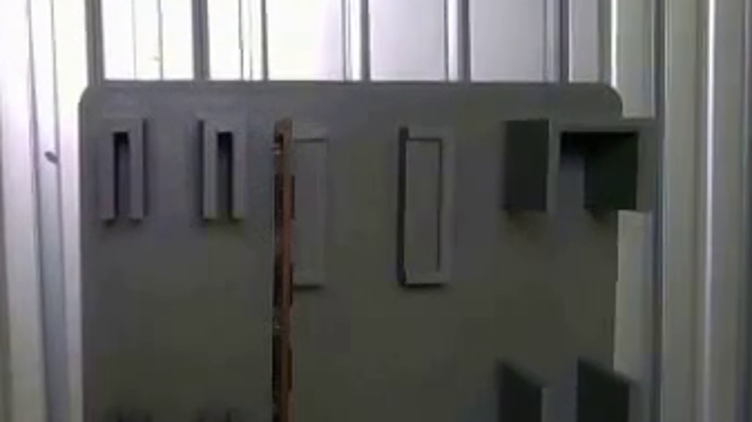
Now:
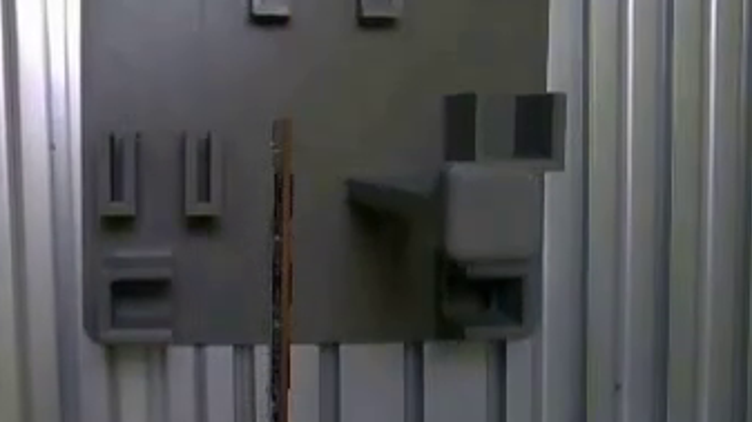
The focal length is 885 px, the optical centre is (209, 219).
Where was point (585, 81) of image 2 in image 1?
[656, 333]
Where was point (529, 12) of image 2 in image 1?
[596, 264]
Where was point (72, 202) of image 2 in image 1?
out of view
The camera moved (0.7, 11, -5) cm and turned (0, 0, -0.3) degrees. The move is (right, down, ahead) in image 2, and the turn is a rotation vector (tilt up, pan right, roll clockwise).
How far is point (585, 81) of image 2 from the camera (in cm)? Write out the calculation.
Match in image 1: (656, 333)
Lens distortion: small
Without the rotation = (656, 333) rotated by (0, 0, 0.3) degrees = (655, 335)
Parallax in y = 335 - 81 = 254 px
Pixels from centre = 335 - 219 = 116 px
Depth = (focal length * move down - pixels from centre * move ahead) / parallax = (885 * 11 - 116 * (-5)) / 254 = (9735 - (-580)) / 254 = 10315 / 254 = 40.6 cm
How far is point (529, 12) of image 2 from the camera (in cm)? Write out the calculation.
Match in image 1: (596, 264)
Lens distortion: small
Without the rotation = (596, 264) rotated by (0, 0, 0.3) degrees = (596, 266)
Parallax in y = 266 - 12 = 254 px
Pixels from centre = 266 - 219 = 47 px
Depth = (focal length * move down - pixels from centre * move ahead) / parallax = (885 * 11 - 47 * (-5)) / 254 = (9735 - (-235)) / 254 = 9970 / 254 = 39.3 cm
